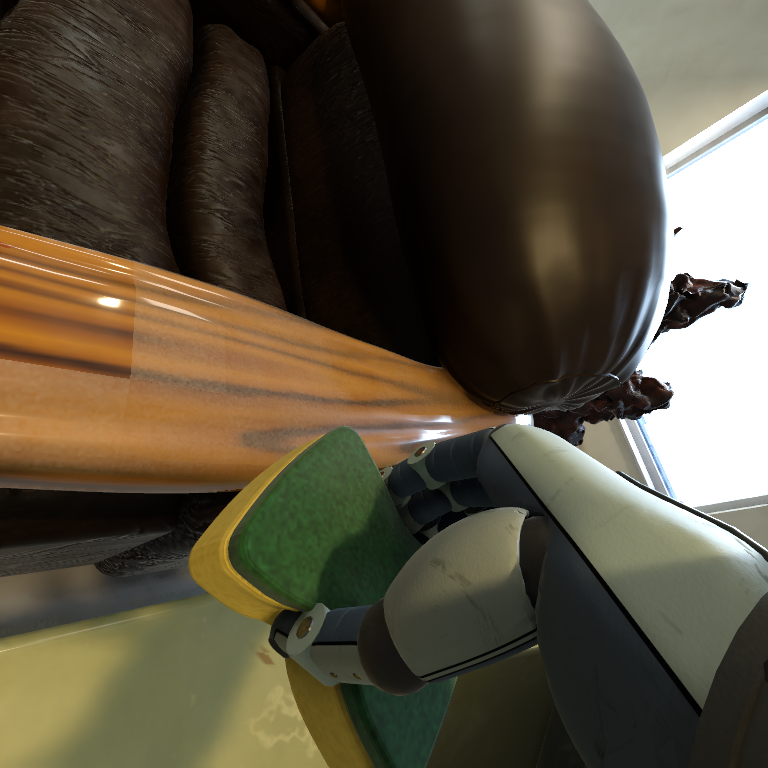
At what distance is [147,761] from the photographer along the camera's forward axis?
21.9cm

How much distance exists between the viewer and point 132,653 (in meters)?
0.233

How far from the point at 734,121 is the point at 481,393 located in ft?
12.450

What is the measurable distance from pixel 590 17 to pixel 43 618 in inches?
45.69

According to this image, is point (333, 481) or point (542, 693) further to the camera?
point (542, 693)

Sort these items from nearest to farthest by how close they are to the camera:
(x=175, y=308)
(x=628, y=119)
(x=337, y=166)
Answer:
(x=175, y=308)
(x=628, y=119)
(x=337, y=166)

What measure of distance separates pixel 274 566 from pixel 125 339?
174 millimetres

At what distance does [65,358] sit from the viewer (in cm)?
19.2

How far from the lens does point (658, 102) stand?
9.947ft

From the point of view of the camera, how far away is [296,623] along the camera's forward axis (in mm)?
109

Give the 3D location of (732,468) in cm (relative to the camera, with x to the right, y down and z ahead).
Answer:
(478.9, 116.1, 536.2)

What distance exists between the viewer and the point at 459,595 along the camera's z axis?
0.238 ft

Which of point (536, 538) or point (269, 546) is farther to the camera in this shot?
point (269, 546)

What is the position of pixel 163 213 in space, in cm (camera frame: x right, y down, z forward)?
(-30.7, -23.7, 54.3)

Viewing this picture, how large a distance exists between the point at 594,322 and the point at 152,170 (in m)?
0.605

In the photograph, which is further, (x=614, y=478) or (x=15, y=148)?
(x=15, y=148)

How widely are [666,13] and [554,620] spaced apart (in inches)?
188.98

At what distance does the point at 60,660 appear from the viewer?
21.0 cm

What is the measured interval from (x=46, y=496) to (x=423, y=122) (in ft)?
1.785

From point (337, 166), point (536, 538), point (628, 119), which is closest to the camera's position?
point (536, 538)

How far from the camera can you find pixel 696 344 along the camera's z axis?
5.905 m

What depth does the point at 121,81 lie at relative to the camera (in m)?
0.548

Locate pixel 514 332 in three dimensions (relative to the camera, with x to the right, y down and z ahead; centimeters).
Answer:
(14.1, -5.6, 42.1)
